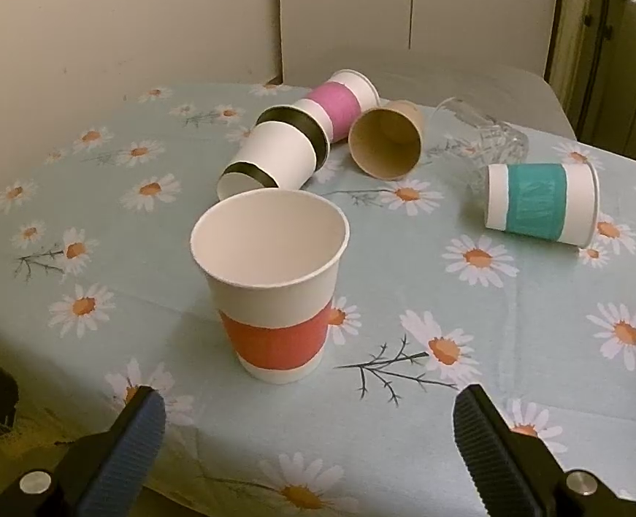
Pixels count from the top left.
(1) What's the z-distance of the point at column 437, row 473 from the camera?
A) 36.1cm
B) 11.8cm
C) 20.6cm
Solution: C
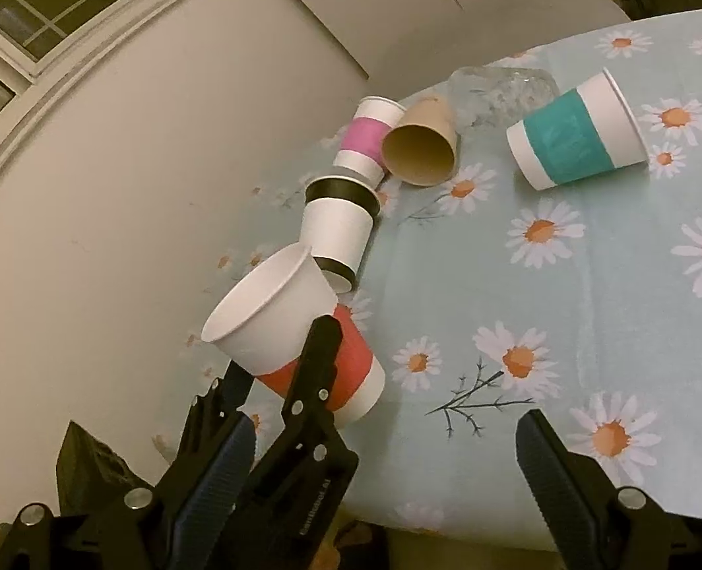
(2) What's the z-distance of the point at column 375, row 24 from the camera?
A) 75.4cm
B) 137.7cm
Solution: B
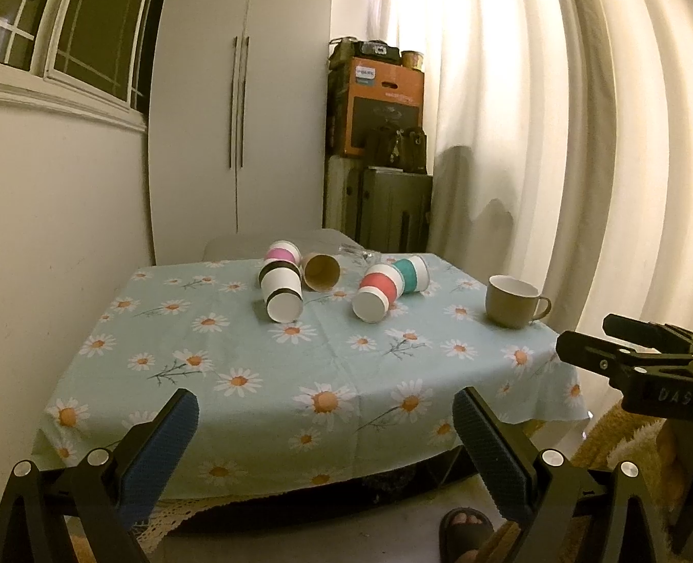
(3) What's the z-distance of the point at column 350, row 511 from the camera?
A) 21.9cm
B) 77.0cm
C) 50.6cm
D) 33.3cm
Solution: C
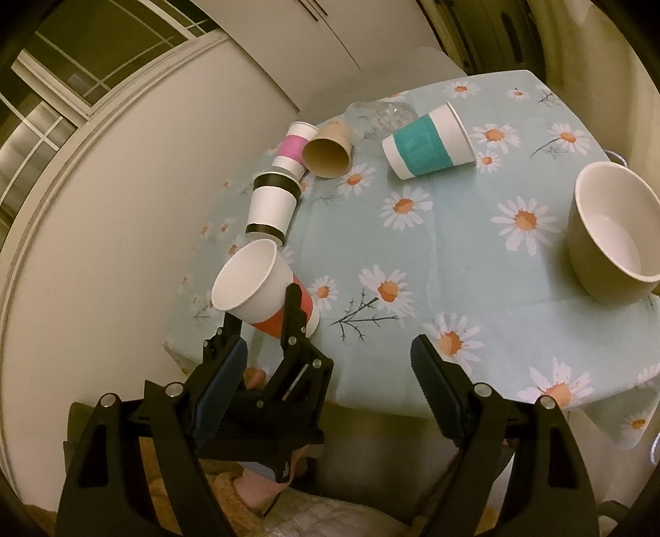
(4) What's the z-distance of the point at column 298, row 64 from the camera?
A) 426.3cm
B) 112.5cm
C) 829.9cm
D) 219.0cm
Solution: B
